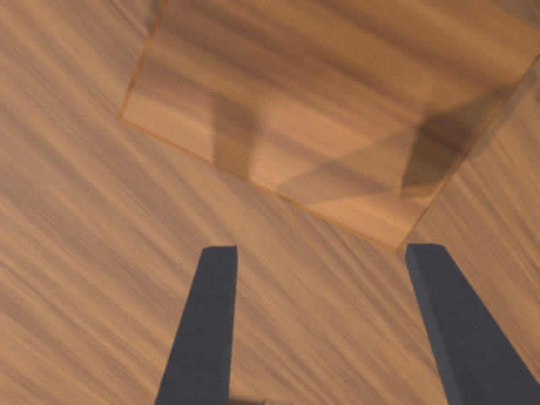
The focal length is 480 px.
Estimate, in the real 3D scene, the distance from the block at column 332, row 97 to the surface at column 373, row 398. (in cm) Return JSON.

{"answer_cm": 13.5}

Quick check: how far is the surface at column 129, row 114 from the surface at column 284, row 229 in cm? Return JSON.

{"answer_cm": 7.0}

I want to know how far the block at column 332, row 97 is from the camera. (in cm) Return JSON.

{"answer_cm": 10.5}

I'd like to know how much farther the surface at column 284, row 229 is than the surface at column 331, row 43 from where the camera is. (in cm) Return JSON.

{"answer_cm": 5.9}

Check whether the distance from the camera to the surface at column 373, row 398 is below 10 cm. Return JSON.

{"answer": false}

How much more distant from the viewpoint is the surface at column 529, row 312 than the surface at column 489, row 105 in cm? Return JSON.

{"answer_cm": 6.7}

whats closer to the camera the surface at column 129, row 114 or the surface at column 140, row 46
Return JSON.

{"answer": "surface at column 129, row 114"}

